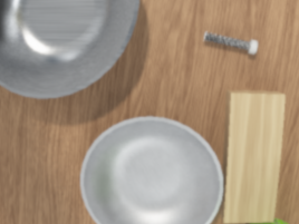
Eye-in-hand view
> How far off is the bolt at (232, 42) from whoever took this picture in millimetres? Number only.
279
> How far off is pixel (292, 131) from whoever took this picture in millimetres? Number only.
295
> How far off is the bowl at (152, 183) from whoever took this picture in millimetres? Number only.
309
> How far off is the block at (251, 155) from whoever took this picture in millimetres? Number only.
275
